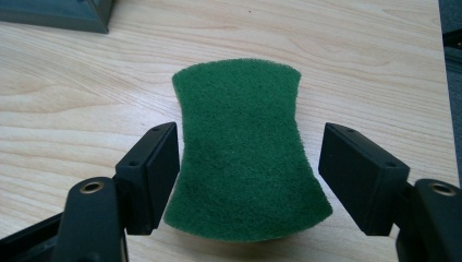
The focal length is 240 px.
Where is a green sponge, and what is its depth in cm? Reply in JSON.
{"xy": [248, 198], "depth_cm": 10.7}
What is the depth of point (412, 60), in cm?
18.3
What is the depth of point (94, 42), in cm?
19.0
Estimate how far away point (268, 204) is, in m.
0.106
